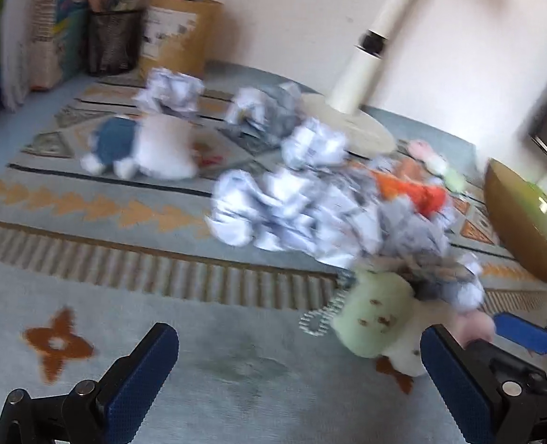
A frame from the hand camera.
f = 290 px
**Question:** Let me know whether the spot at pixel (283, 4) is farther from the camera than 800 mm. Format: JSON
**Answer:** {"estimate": false}

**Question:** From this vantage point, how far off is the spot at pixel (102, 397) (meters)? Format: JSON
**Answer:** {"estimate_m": 0.056}

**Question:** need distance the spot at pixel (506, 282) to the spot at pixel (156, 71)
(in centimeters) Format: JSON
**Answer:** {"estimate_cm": 45.6}

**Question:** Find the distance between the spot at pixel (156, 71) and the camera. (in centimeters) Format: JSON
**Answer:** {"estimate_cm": 24.3}

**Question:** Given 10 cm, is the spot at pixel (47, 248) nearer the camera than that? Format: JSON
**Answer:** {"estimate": false}

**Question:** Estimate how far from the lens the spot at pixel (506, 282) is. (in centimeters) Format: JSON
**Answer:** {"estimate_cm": 26.4}

